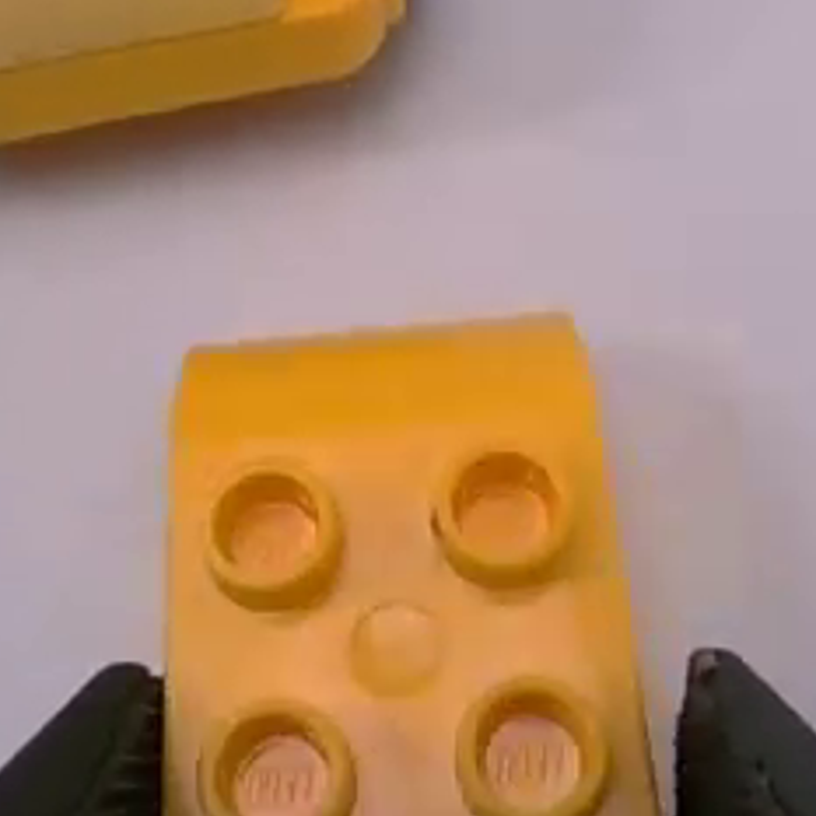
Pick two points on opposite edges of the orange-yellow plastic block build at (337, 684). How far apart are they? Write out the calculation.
True size ≈ 3.0 cm
Edge pixels: (169, 684), (635, 684)
Apparent size = 635 − 169 = 466 px
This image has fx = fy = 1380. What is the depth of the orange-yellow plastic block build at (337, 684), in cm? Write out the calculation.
Depth = focal length × true size ÷ apparent size = 1380 × 3.0 ÷ 466 = 8.9 cm
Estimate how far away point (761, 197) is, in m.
0.132
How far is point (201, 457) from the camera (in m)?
0.097
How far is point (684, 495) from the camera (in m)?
0.117
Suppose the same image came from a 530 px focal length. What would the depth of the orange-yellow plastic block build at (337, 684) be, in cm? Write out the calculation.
Depth = focal length × true size ÷ apparent size = 530 × 3.0 ÷ 466 = 3.4 cm
